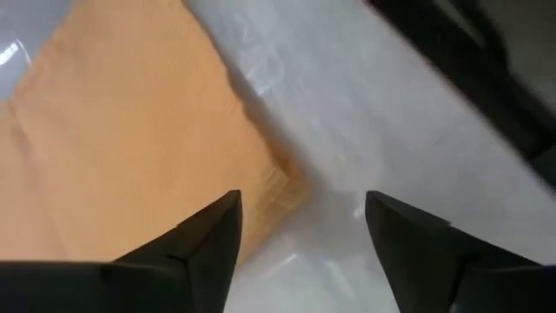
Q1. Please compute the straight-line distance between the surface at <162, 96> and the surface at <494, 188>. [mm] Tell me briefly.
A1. Estimated: 187 millimetres.

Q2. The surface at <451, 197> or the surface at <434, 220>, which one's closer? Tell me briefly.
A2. The surface at <434, 220>, I think.

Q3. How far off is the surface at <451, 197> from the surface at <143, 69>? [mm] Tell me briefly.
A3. Best guess: 198 millimetres.

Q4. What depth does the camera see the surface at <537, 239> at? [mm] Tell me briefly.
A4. The surface at <537, 239> sits about 107 millimetres away.

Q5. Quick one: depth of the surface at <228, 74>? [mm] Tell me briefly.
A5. That's 168 millimetres.

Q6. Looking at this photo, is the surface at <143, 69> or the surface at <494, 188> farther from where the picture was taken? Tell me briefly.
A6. The surface at <143, 69>.

